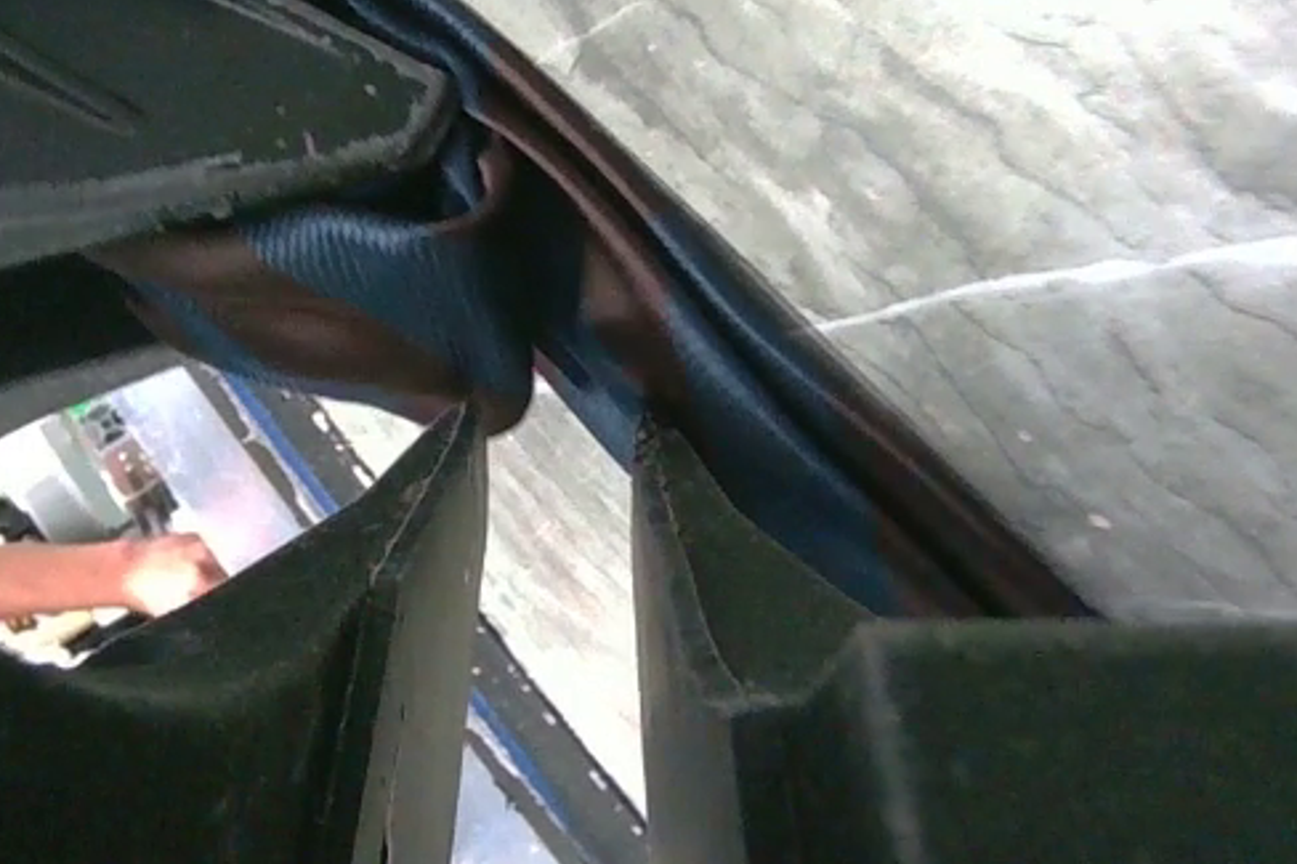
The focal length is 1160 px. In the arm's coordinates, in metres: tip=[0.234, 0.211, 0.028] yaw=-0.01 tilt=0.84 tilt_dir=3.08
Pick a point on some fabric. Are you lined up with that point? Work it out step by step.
Fabric: at (519, 264)
Where the gripper would land if lowered vertically: (619, 391)
Gap right in the picture: about -0.014 m
Gap up in the picture: about 0.016 m
Picture right, in the arm's axes = (cos(yaw), sin(yaw)) = (cos(-0.01), sin(-0.01)) = (1.000, -0.010)
Picture up, in the arm's axes = (-sin(yaw), cos(yaw)) = (0.010, 1.000)
Move = gap right * picture right + gap up * picture up = -0.014 * (1.000, -0.010) + 0.016 * (0.010, 1.000) = (-0.014, 0.016) m
Target = tip + move = (0.234, 0.211) + (-0.014, 0.016) = (0.220, 0.227) m
Distance to move = sqrt((-0.014)^2 + 0.016^2) = 0.021 m
Lined up (within 0.02 m)? 0.021 >= 0.02, so no
